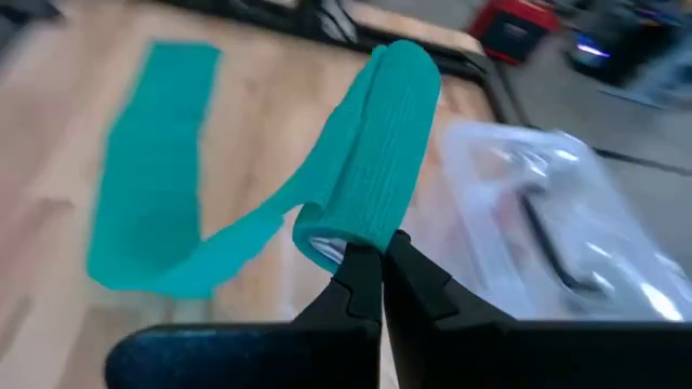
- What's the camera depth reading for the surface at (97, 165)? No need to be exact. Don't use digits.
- Three hundred seventy-five millimetres.
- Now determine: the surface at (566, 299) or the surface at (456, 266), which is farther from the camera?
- The surface at (456, 266).
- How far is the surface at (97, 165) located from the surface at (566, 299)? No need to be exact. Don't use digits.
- Four hundred sixty-three millimetres.
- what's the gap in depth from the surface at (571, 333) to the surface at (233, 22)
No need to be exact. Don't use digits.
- Five hundred fifty-six millimetres.
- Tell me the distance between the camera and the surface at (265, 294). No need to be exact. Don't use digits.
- Three hundred fifty millimetres.
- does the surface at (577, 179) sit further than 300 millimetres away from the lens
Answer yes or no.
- Yes.
